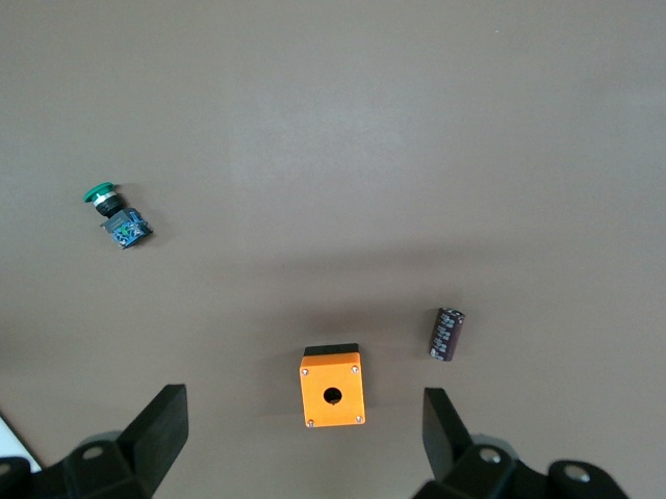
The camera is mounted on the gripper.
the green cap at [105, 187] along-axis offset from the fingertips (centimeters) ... 33.1
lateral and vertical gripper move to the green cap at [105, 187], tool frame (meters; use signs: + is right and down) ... (-0.262, -0.099)
